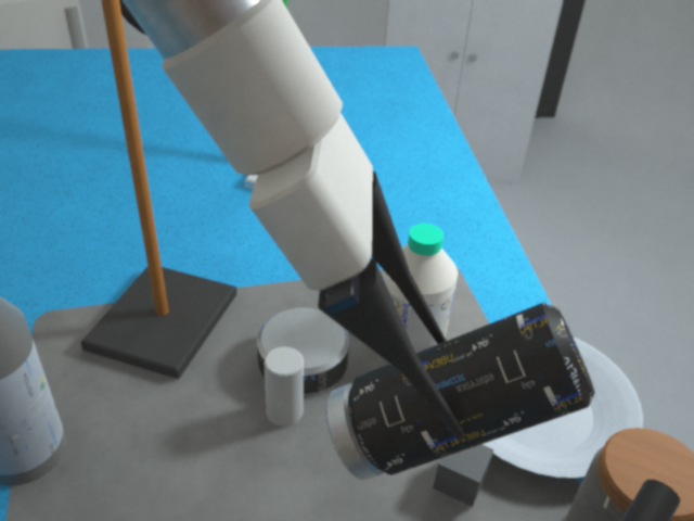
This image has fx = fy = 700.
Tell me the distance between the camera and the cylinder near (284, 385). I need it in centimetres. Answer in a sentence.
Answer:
The camera is separated from the cylinder near (284, 385) by 57.0 cm.
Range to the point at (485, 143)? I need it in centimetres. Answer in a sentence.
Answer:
The distance between the lens and the point at (485, 143) is 247.5 cm.
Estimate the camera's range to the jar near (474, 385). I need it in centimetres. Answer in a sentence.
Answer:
Measured from the camera, the jar near (474, 385) is 37.4 cm away.
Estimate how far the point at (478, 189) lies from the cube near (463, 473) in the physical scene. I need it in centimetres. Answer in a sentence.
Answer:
Going straight from the cube near (463, 473) to the point at (478, 189) covers 45.9 cm.
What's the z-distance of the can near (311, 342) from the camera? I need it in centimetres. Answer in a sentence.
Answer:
The camera sees the can near (311, 342) at a depth of 63.5 cm.
